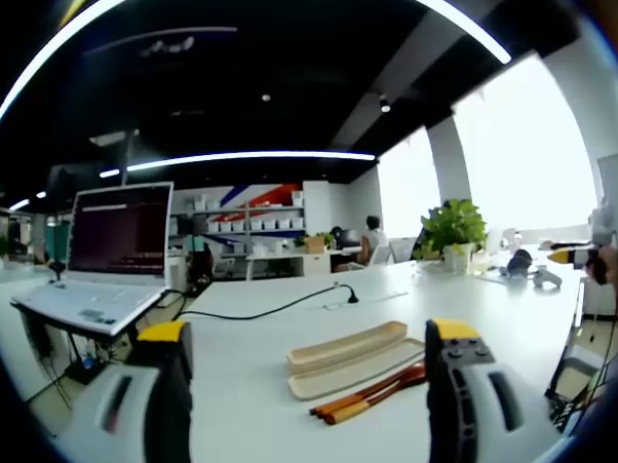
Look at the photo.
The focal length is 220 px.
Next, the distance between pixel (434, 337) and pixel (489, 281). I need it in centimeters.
About 79.4 cm apart.
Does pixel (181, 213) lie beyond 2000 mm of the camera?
yep
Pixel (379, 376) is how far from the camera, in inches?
The depth is 9.8 in.
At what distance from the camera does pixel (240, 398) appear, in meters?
0.210 m or so.
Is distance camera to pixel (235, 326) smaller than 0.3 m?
nope
